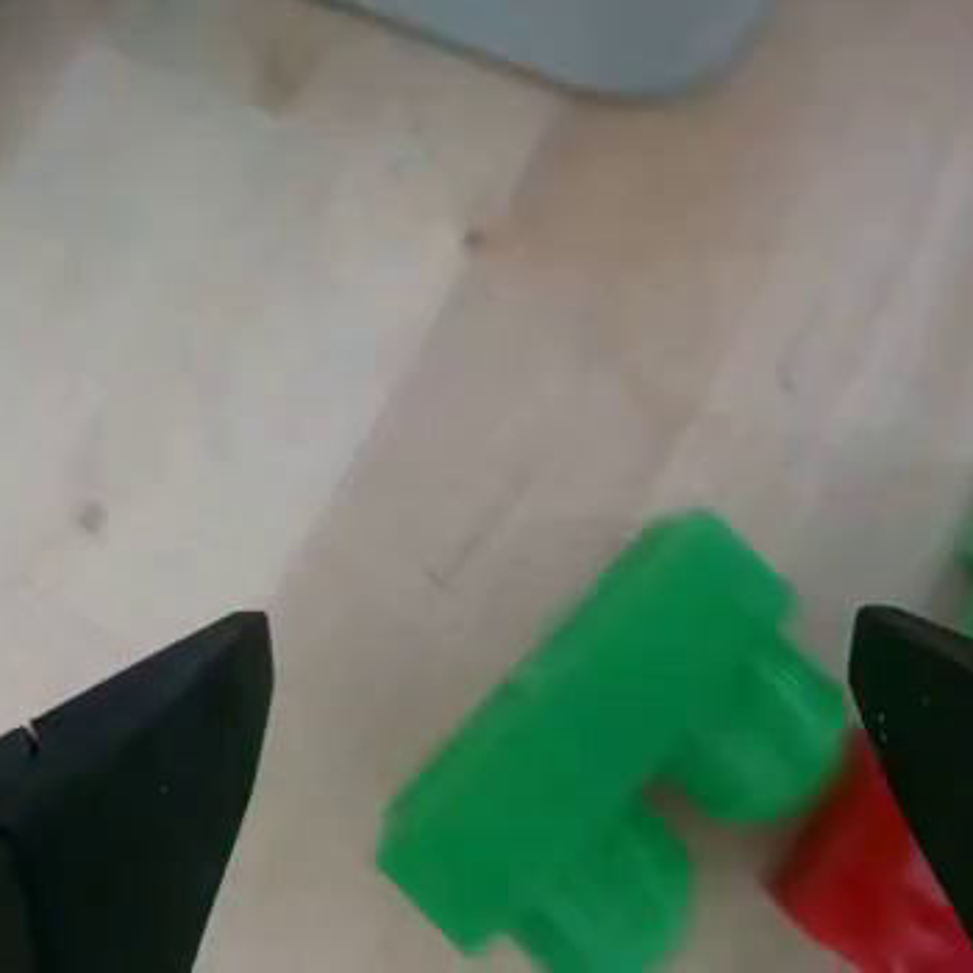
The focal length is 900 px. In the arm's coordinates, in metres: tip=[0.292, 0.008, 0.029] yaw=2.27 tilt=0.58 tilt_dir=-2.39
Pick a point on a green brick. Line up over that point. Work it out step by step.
Green brick: at (618, 738)
Where the gripper would land: (547, 647)
Offset right in the image ≈ 0.009 m
Offset up in the image ≈ -0.013 m
Image right, in the arm's axes = (cos(yaw), sin(yaw)) = (cos(2.27), sin(2.27)) = (-0.644, 0.765)
Image up, in the arm's axes = (-sin(yaw), cos(yaw)) = (-0.765, -0.644)
Move = offset right × image right + offset up × image up = 0.009 × (-0.644, 0.765) + (-0.013) × (-0.765, -0.644) = (0.004, 0.015) m
Target = tip + move = (0.292, 0.008) + (0.004, 0.015) = (0.296, 0.023) m
Length of the move = √(0.004² + 0.015²) = 0.016 m
Lined up before moving (within 0.02 m)? 0.016 < 0.02, so yes
